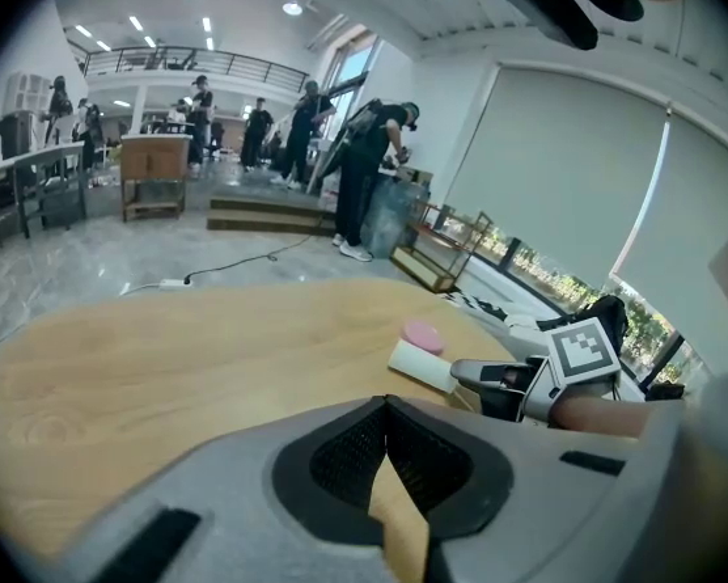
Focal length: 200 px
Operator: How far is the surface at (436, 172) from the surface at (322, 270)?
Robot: 1.52 metres
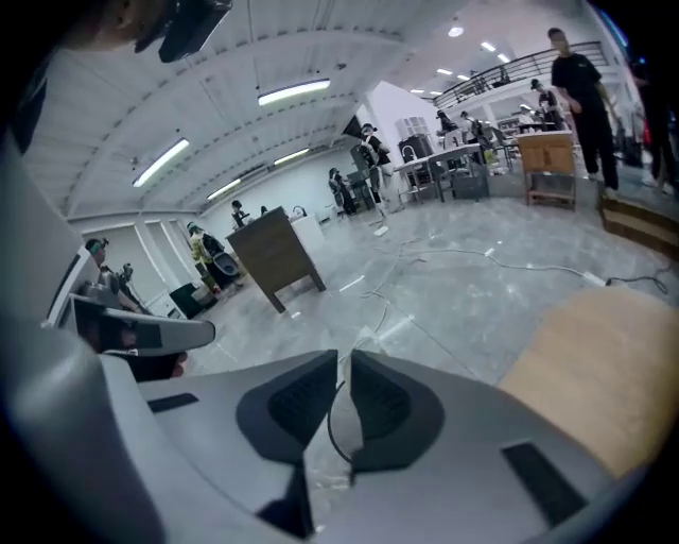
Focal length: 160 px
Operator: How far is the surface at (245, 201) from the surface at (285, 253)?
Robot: 4.95 metres
